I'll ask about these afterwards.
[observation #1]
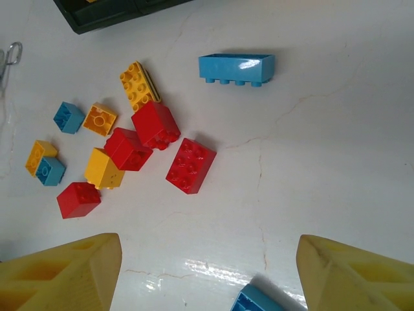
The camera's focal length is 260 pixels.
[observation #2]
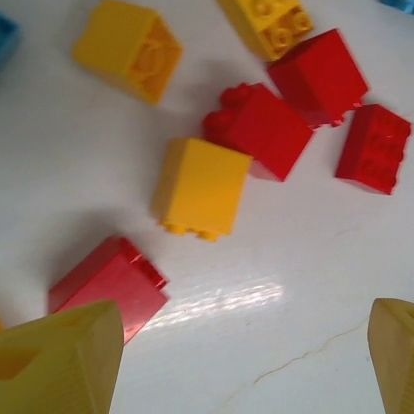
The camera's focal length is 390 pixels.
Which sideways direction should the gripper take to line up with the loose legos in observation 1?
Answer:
Left.
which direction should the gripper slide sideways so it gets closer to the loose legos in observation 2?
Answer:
Right.
